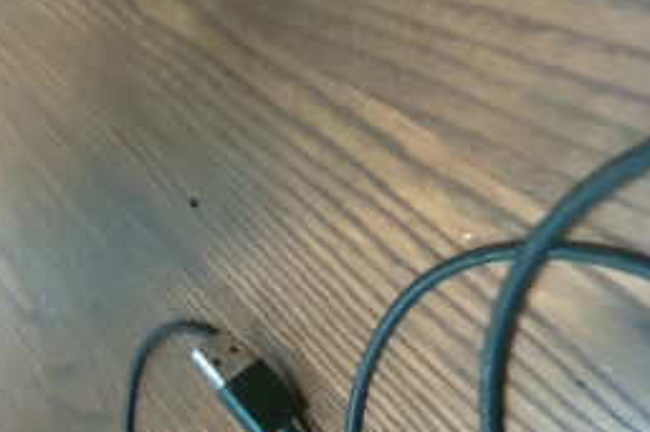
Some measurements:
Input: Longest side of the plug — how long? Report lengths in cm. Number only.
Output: 3
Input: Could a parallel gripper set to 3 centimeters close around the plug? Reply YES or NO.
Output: YES
